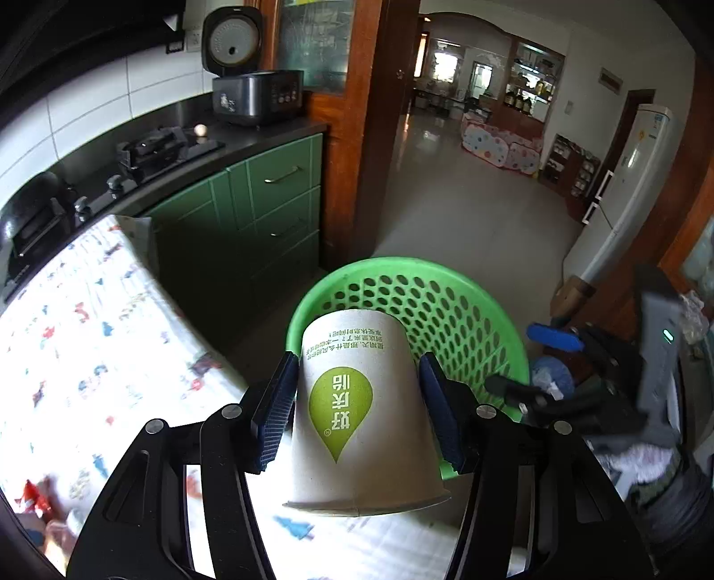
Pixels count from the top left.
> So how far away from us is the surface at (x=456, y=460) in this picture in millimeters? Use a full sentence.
The surface at (x=456, y=460) lies at roughly 69 millimetres from the camera.
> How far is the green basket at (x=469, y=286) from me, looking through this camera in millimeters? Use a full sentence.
From the lens, the green basket at (x=469, y=286) is about 344 millimetres away.
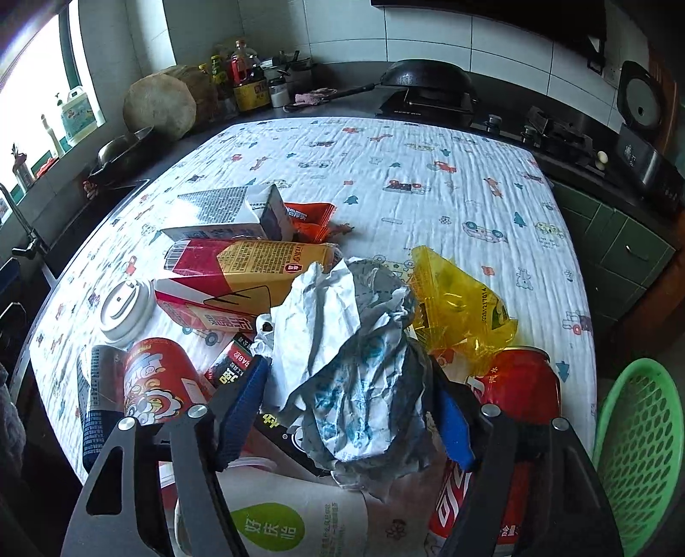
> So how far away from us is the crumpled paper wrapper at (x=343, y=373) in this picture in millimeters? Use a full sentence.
The crumpled paper wrapper at (x=343, y=373) lies at roughly 80 millimetres from the camera.
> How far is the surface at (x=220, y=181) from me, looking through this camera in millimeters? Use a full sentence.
From the lens, the surface at (x=220, y=181) is about 375 millimetres away.
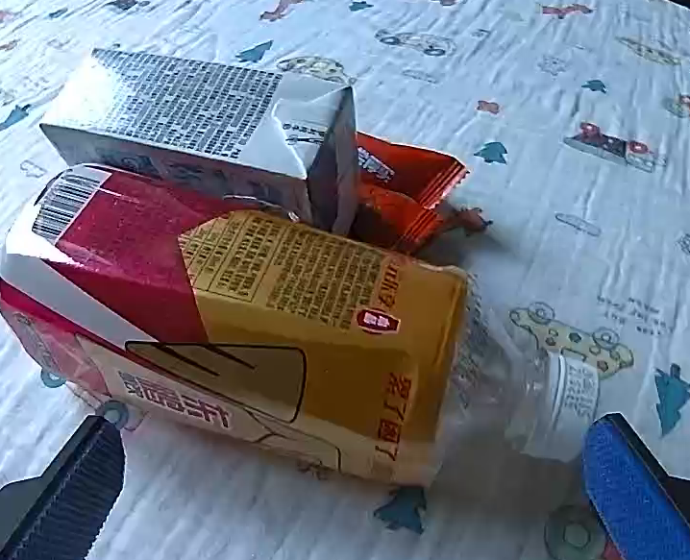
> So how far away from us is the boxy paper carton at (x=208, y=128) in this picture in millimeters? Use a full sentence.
The boxy paper carton at (x=208, y=128) lies at roughly 177 millimetres from the camera.
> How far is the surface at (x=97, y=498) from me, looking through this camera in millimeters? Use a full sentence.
From the lens, the surface at (x=97, y=498) is about 98 millimetres away.
